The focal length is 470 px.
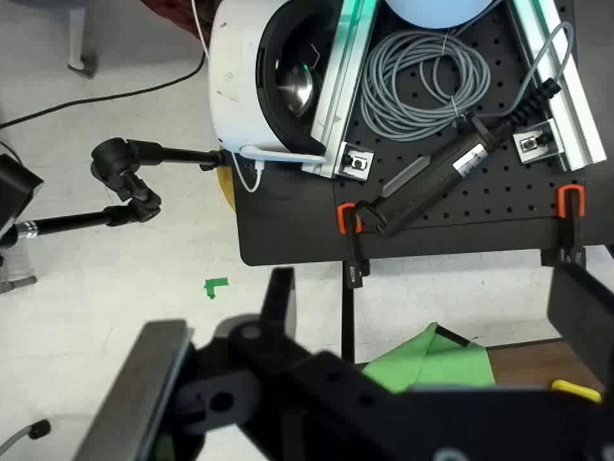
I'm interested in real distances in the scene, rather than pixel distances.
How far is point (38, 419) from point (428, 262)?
143.7 centimetres

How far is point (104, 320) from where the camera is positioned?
1600 mm

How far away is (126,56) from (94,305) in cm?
79.8

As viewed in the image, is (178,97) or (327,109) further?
(178,97)

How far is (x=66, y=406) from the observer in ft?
5.476

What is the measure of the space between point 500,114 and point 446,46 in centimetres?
10.7

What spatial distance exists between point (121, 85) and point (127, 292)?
2.138 ft

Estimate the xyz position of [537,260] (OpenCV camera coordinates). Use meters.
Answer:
(0.629, 0.083, 1.232)

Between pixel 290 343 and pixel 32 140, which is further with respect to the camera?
pixel 32 140

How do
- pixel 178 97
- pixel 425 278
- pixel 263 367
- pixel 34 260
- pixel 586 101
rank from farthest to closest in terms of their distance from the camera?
pixel 34 260, pixel 178 97, pixel 425 278, pixel 586 101, pixel 263 367

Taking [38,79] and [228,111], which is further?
[38,79]

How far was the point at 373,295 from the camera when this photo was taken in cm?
135.0

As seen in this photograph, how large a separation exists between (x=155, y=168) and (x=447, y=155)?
1139 millimetres

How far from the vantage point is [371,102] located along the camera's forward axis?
59.4 centimetres

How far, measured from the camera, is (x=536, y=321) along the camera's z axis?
1248 mm

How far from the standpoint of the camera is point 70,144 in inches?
61.72

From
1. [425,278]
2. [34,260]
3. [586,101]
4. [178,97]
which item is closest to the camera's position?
[586,101]

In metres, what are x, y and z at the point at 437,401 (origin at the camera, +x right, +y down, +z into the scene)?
(0.025, 0.033, 0.089)

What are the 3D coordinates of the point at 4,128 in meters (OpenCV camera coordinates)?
(-0.974, -0.331, 1.614)

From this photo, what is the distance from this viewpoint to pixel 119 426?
87 mm

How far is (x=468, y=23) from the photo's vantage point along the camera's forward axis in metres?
0.562

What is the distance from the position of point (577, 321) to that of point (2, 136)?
73.16 inches

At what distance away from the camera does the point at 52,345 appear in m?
1.657
